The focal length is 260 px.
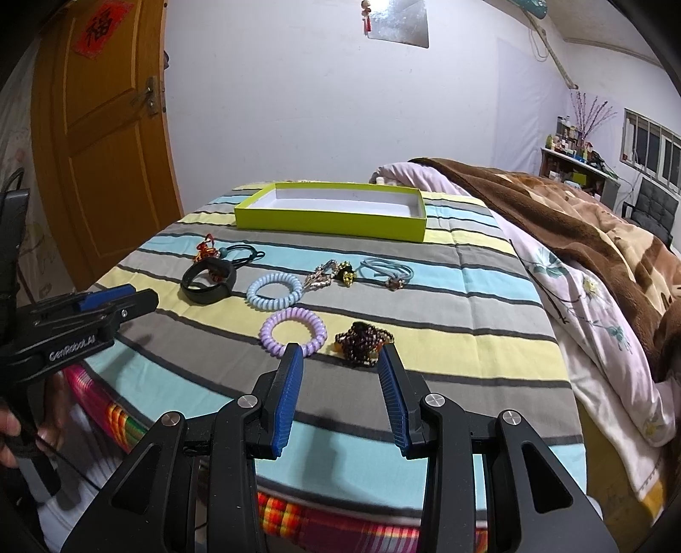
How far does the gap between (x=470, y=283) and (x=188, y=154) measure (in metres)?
1.470

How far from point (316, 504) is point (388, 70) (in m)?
1.674

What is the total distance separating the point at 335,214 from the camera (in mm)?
332

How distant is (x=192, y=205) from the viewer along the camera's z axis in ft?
4.234

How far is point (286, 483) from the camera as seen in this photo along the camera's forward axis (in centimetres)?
11.1

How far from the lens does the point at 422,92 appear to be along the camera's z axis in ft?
3.912

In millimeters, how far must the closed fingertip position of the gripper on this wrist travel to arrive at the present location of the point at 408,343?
88

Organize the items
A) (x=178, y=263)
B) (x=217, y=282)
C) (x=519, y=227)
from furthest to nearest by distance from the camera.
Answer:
(x=519, y=227), (x=178, y=263), (x=217, y=282)

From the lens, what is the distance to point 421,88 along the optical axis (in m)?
1.174

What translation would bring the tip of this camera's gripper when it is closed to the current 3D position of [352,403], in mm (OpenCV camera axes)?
(8, 39, 27)

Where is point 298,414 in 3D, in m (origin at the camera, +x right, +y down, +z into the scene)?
(-0.025, 0.081, 0.149)

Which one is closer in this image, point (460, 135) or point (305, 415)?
point (305, 415)

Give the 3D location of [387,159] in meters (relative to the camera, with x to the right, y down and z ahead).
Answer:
(0.289, -0.751, 1.414)

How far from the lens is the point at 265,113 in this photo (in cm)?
111.0

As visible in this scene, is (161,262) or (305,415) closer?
(305,415)

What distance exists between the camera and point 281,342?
0.199m

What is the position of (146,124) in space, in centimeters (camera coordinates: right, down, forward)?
(-79.9, -67.3, 71.1)

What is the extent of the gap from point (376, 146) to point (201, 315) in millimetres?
1447

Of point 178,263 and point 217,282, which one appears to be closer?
point 217,282

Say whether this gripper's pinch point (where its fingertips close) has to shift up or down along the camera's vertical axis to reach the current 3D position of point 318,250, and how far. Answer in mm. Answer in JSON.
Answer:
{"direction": "up", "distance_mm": 79}

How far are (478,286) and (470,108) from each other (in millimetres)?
1735

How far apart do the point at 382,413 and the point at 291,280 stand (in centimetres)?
15.7

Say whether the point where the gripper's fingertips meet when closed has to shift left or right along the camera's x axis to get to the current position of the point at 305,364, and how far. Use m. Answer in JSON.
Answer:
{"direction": "left", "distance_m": 0.025}

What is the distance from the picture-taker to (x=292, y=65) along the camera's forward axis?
0.980 meters

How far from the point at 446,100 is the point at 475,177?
3.477ft

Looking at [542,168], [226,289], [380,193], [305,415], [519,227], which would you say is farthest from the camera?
[542,168]

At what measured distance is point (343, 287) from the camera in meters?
0.257
